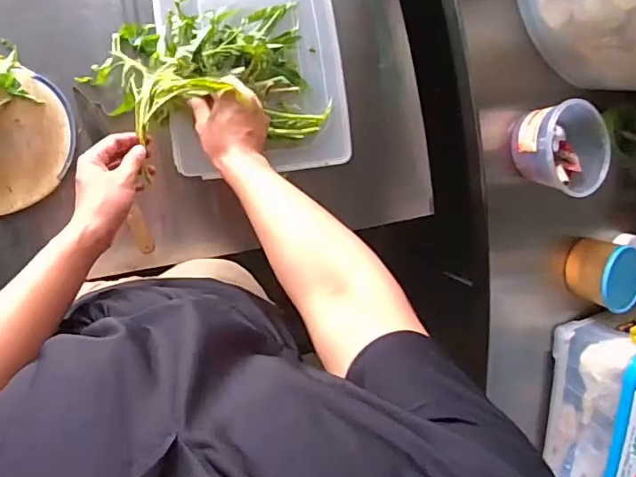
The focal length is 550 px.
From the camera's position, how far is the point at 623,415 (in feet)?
2.560

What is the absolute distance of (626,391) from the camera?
2.538 feet

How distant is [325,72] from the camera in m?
0.831

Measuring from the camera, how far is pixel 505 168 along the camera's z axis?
90.4cm

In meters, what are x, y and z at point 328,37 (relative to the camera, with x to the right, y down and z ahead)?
(0.029, -0.314, 0.829)

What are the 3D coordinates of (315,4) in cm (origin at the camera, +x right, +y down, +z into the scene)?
(1.3, -36.5, 81.4)

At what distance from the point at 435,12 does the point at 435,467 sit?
1.036 meters

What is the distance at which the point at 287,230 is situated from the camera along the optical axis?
0.569 metres

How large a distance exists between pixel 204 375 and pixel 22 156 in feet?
1.820

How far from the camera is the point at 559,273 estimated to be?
98.5 centimetres

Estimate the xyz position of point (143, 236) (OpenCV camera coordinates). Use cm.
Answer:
(-25.7, -0.3, 78.2)

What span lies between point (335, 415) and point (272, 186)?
356mm

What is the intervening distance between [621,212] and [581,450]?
1.554ft

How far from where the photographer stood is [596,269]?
3.070 ft

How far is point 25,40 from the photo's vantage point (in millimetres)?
698

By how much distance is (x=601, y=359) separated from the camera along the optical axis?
868 millimetres
